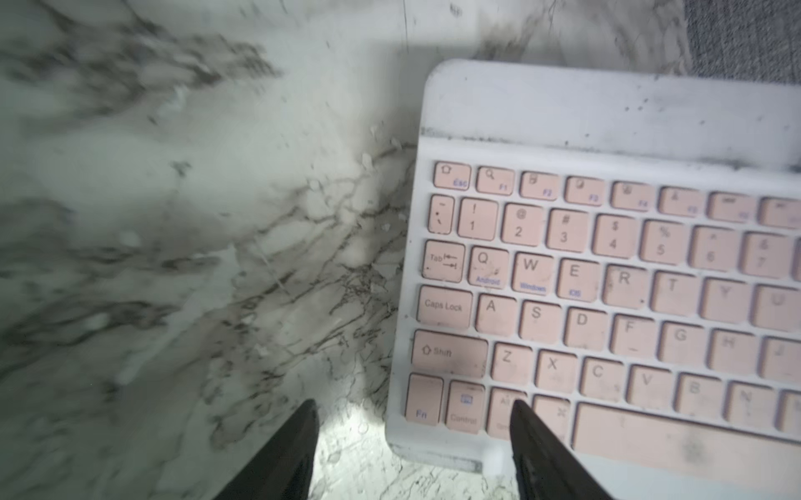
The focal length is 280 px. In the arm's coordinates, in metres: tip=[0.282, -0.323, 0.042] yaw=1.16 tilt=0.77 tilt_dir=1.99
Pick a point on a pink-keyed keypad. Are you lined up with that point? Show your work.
Pink-keyed keypad: at (618, 292)
Where the gripper would land, going straight down: (368, 382)
Gap right in the image ≈ 0.066 m
Gap up in the image ≈ 0.038 m
Image right, in the arm's axes = (cos(yaw), sin(yaw)) = (cos(1.16), sin(1.16)) = (0.399, 0.917)
Image up, in the arm's axes = (-sin(yaw), cos(yaw)) = (-0.917, 0.399)
Move = gap right × image right + gap up × image up = 0.066 × (0.399, 0.917) + 0.038 × (-0.917, 0.399) = (-0.009, 0.076) m
Goal = tip + move = (0.282, -0.323) + (-0.009, 0.076) = (0.273, -0.247) m
Distance to move = √((-0.009)² + 0.076²) = 0.077 m
Lined up (within 0.02 m)? 0.077 ≥ 0.02, so no
